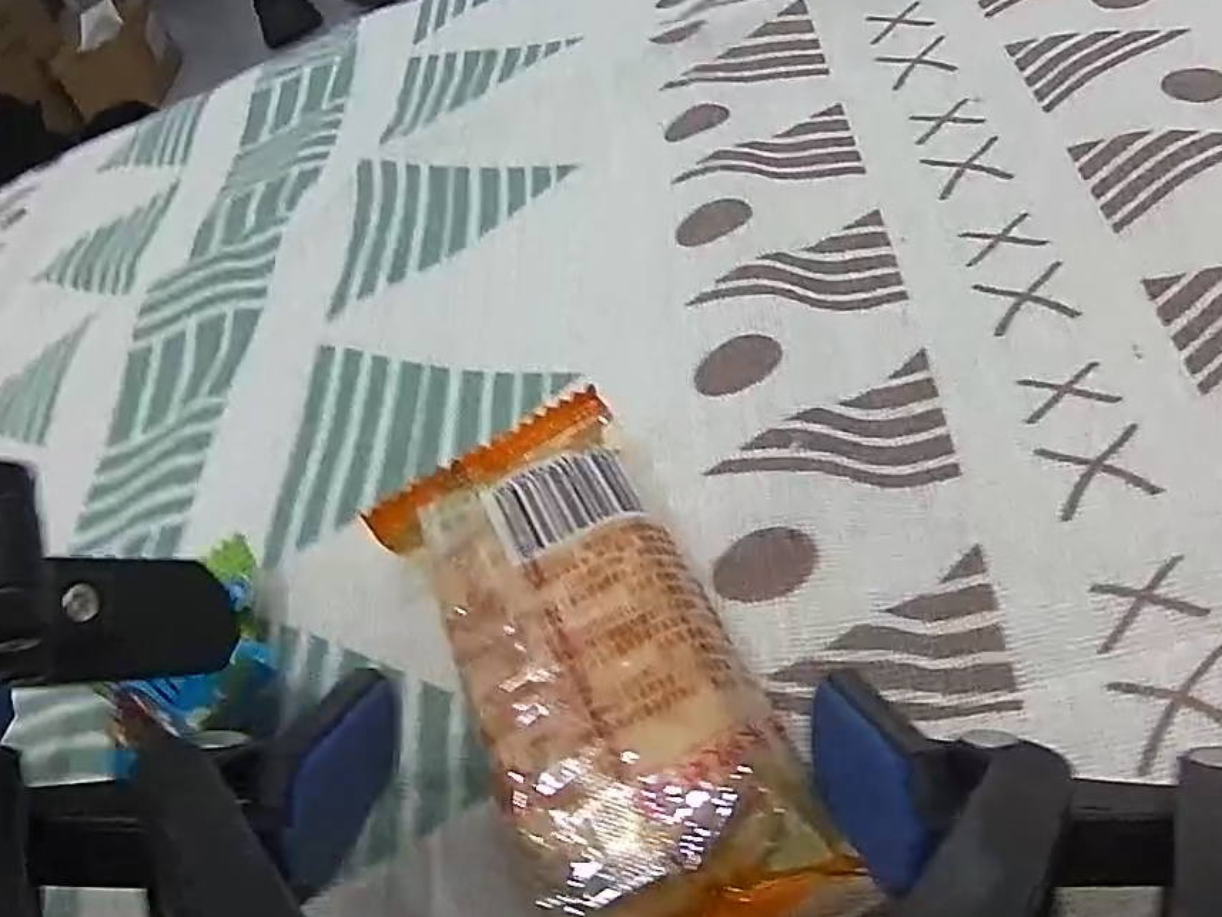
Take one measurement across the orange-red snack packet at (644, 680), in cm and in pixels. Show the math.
Physical size ≈ 3.4 cm
Edges: (492, 764), (727, 635)
Size in pixels = sqrt((727 - 492)^2 + (764 - 635)^2) = 268 px
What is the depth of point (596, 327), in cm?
23.1
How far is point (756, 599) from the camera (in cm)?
16.9
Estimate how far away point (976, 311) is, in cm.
19.4
